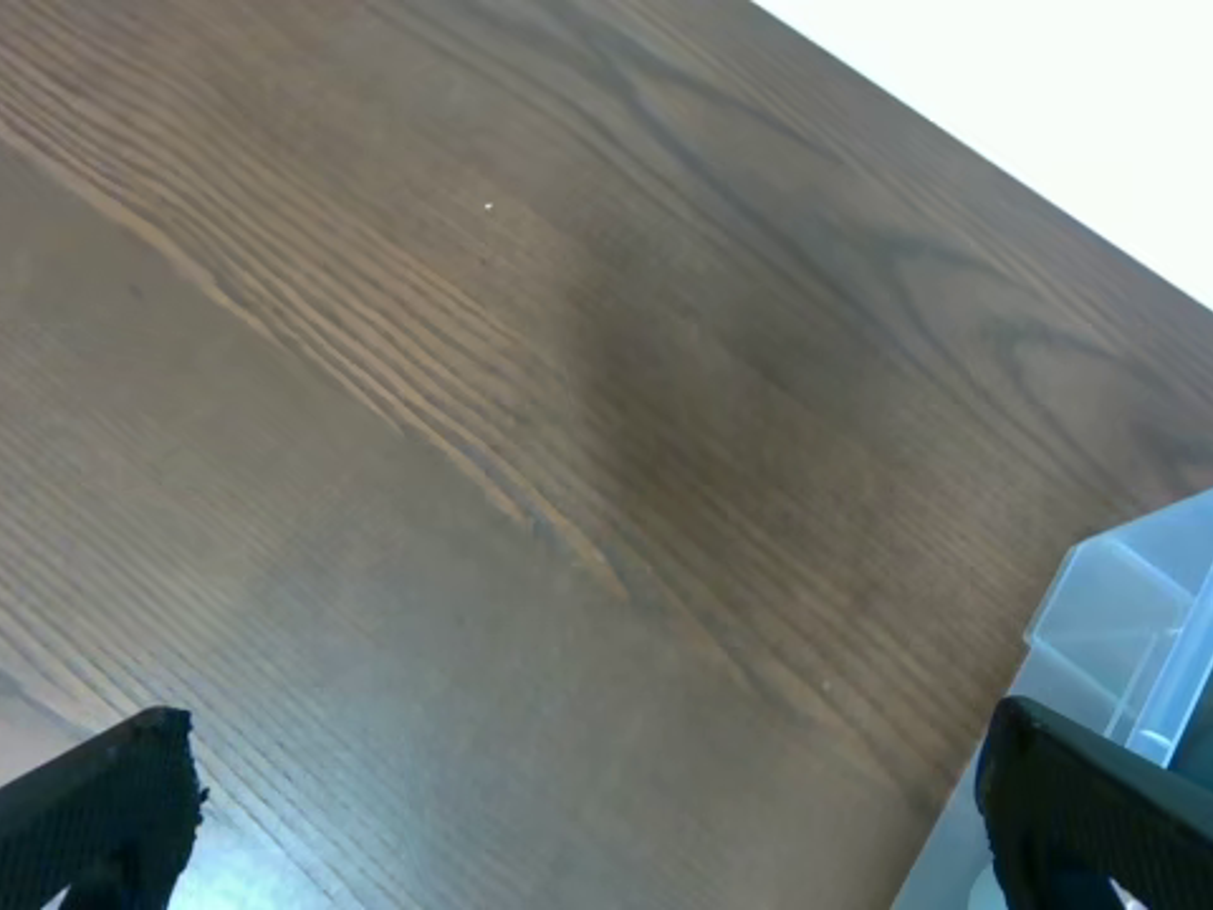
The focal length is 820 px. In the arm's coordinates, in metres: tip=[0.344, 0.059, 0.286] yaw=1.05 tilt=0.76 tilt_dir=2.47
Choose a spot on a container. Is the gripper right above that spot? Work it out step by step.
Container: pixel (1204, 623)
Spot straight below the gripper: (470, 713)
Error right in the picture ~ 0.253 m
Error up in the picture ~ 0.035 m
Picture right, in the arm's axes = (cos(yaw), sin(yaw)) = (cos(1.05), sin(1.05)) = (0.498, 0.867)
Picture up, in the arm's axes = (-sin(yaw), cos(yaw)) = (-0.867, 0.498)
Move = error right * picture right + error up * picture up = 0.253 * (0.498, 0.867) + 0.035 * (-0.867, 0.498) = (0.096, 0.237) m
Target = tip + move = (0.344, 0.059) + (0.096, 0.237) = (0.440, 0.296) m
Distance to move = sqrt(0.096**2 + 0.237**2) = 0.256 m
Lined up (within 0.02 m)? 0.256 >= 0.02, so no
